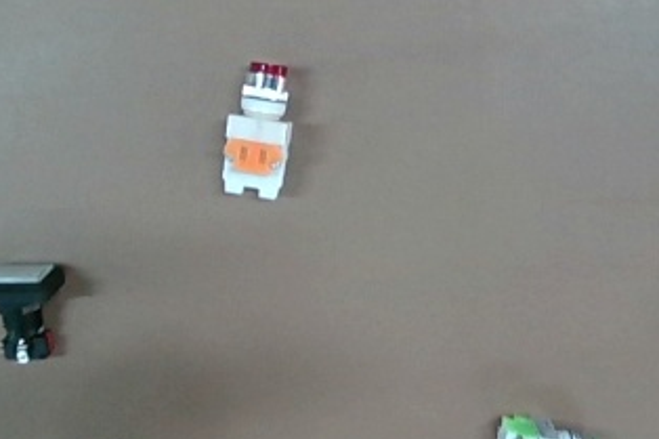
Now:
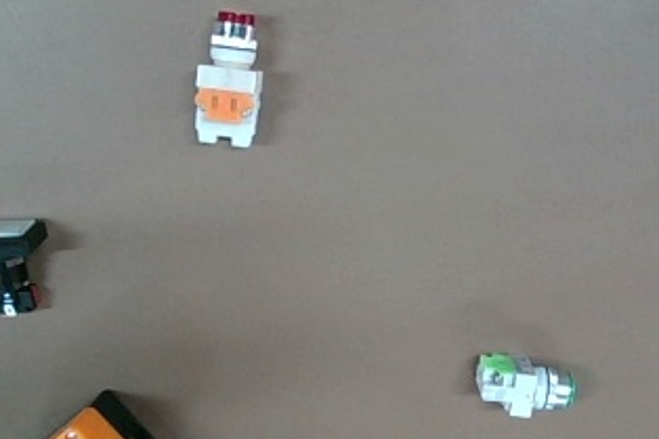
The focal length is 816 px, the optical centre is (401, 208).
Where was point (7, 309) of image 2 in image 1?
[20, 356]
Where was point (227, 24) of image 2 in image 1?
[259, 74]
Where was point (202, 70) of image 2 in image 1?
[232, 120]
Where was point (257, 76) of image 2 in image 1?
[286, 128]
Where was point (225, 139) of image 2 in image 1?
[252, 190]
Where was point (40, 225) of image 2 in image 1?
[59, 271]
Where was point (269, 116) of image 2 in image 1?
[297, 168]
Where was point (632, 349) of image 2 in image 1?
[657, 416]
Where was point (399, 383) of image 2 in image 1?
out of view
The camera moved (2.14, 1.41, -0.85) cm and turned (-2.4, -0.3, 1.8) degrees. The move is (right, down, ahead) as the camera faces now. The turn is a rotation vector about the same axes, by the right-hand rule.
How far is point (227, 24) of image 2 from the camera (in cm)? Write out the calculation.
In image 1: (259, 74)
Lens distortion: small
With the camera's turn undone = (259, 74) rotated by (2.4, 0.3, -1.8) degrees = (258, 43)
Disparity in x = 258 - 227 = 31 px
Pixels from centre = 258 - 401 = -143 px
Depth = (focal length * move right - pixels from centre * move ahead) / disparity = (816 * 2.14 - (-143) * (-0.85)) / 31 = (1746.24 - 121.55) / 31 = 1624.69 / 31 = 52.4 cm
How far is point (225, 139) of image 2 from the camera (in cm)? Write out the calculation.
In image 1: (252, 190)
Lens distortion: small
With the camera's turn undone = (252, 190) rotated by (2.4, 0.3, -1.8) degrees = (255, 160)
Disparity in x = 255 - 225 = 30 px
Pixels from centre = 255 - 401 = -146 px
Depth = (focal length * move right - pixels from centre * move ahead) / disparity = (816 * 2.14 - (-146) * (-0.85)) / 30 = (1746.24 - 124.1) / 30 = 1622.14 / 30 = 54.1 cm
